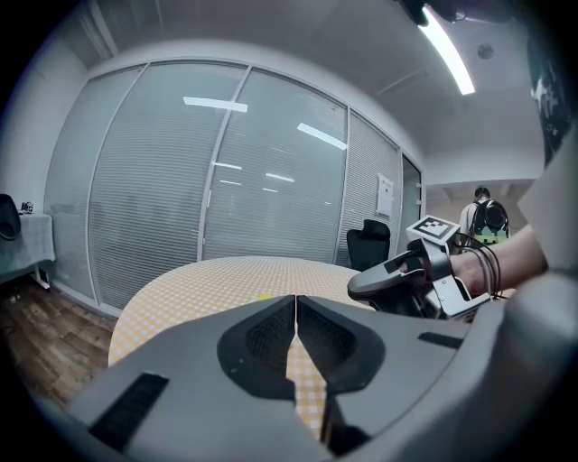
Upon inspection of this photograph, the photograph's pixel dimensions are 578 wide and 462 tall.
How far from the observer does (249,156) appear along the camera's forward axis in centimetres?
88.5

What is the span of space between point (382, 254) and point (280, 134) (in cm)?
138.1

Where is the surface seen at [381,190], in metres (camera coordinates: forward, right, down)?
(1.388, 1.085, -0.464)

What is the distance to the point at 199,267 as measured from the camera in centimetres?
48.8

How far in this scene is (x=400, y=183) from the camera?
1557 millimetres

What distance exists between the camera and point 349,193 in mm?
1221

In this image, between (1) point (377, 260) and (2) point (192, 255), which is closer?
(2) point (192, 255)

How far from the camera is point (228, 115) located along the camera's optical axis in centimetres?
78.7

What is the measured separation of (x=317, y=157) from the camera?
42.17 inches

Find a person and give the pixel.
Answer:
(467, 217)

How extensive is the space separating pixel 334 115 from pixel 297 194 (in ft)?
3.203

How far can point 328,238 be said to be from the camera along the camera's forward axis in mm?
1167

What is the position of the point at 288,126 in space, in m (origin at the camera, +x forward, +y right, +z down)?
(0.961, -0.002, -0.850)

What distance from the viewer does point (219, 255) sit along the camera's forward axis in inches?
34.05

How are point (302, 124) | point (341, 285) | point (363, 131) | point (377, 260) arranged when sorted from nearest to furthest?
point (341, 285), point (302, 124), point (377, 260), point (363, 131)

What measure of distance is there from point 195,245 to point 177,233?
0.488 feet

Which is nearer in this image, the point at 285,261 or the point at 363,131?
the point at 285,261

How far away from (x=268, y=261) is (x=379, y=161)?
169.0cm
